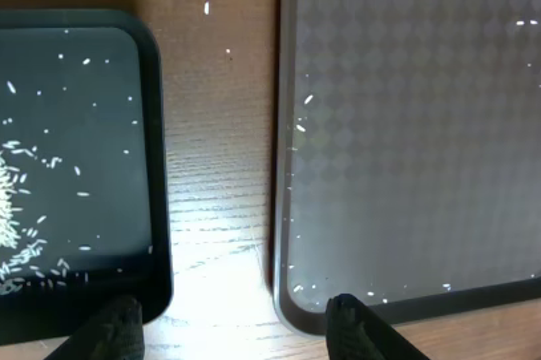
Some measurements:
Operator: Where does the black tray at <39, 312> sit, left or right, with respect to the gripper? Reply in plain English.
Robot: It's left for the black tray at <39, 312>.
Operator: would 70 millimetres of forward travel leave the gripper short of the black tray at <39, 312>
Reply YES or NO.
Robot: YES
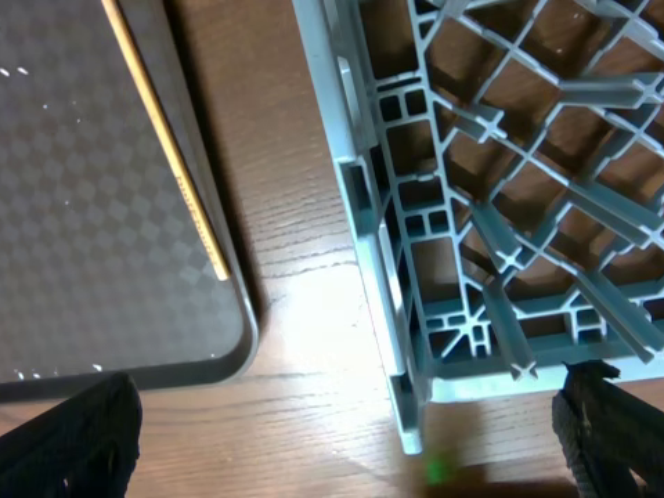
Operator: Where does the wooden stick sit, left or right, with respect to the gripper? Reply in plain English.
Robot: It's left for the wooden stick.
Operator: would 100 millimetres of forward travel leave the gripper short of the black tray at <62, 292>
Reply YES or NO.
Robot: YES
